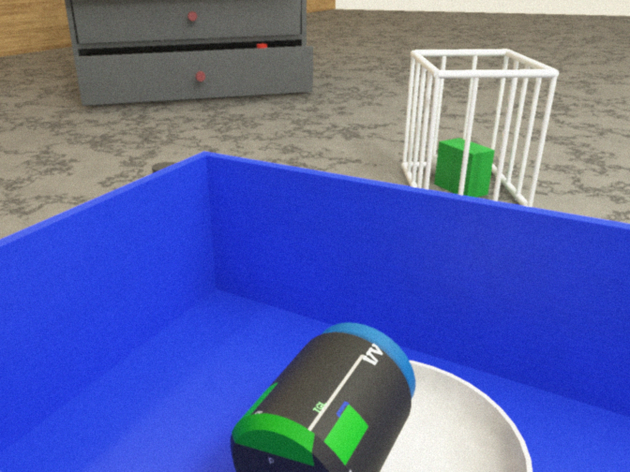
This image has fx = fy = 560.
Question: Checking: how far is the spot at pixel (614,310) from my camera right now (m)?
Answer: The distance between the camera and the spot at pixel (614,310) comes out to 0.464 metres.

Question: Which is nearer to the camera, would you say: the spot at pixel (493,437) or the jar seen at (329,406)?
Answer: The spot at pixel (493,437) and the jar seen at (329,406) differ in depth, and the closer of them is the jar seen at (329,406).

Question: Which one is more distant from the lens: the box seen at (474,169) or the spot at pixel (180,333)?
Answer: From the camera's viewpoint, the farther of the box seen at (474,169) and the spot at pixel (180,333) is the box seen at (474,169).

